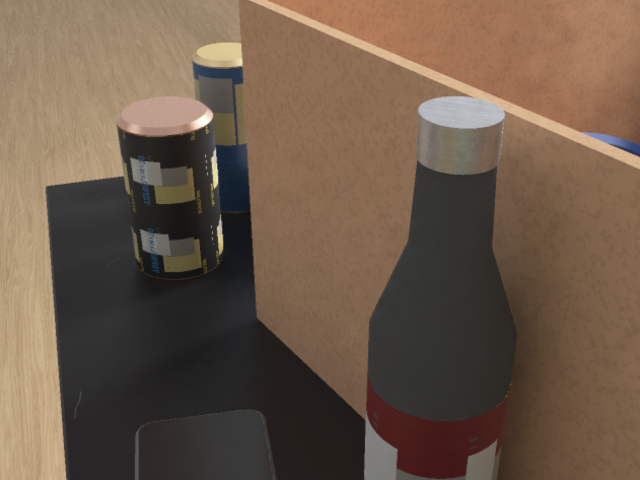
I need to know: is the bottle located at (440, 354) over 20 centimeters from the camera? yes
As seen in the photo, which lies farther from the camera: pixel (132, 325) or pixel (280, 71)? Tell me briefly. Pixel (132, 325) is the farther one.
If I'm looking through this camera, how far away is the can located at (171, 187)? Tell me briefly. Somewhere near 58 centimeters.
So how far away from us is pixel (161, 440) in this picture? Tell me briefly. Roughly 47 centimeters from the viewpoint.
